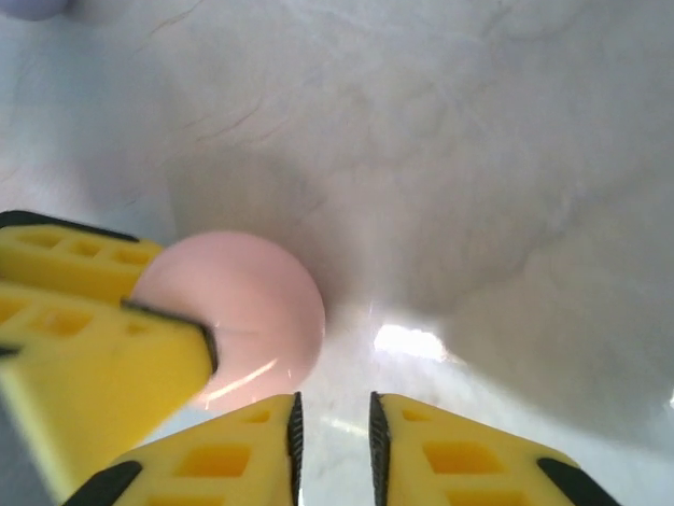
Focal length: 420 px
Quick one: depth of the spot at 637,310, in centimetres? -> Estimated at 7.5cm.
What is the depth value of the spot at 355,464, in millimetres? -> 132mm or so.
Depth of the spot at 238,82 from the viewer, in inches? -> Estimated at 4.3in.
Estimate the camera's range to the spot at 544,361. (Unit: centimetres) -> I'd say 8.8cm.
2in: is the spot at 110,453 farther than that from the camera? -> Yep.
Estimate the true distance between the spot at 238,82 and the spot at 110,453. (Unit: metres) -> That's roughly 0.091m.
